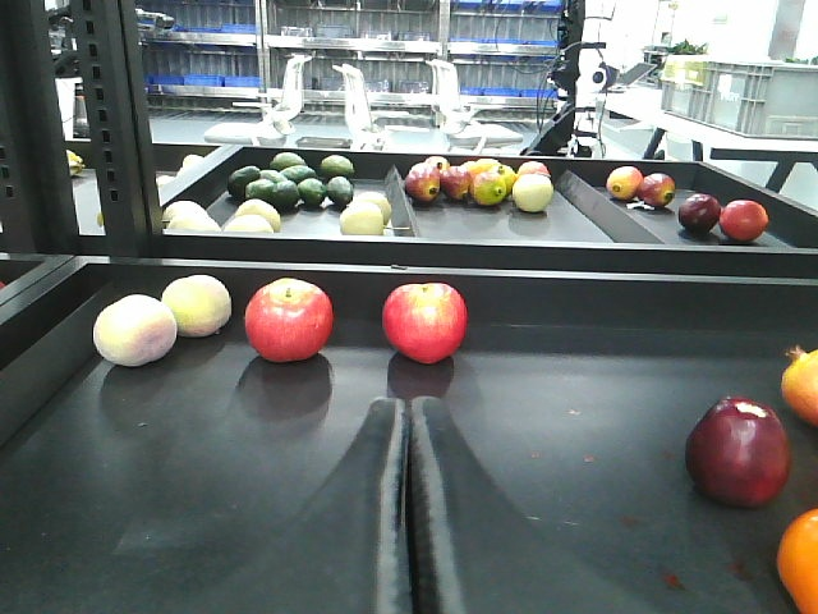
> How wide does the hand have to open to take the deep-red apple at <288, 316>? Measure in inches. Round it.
Probably around 4 in.
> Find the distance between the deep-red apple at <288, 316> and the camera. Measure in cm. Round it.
Depth: 68 cm.
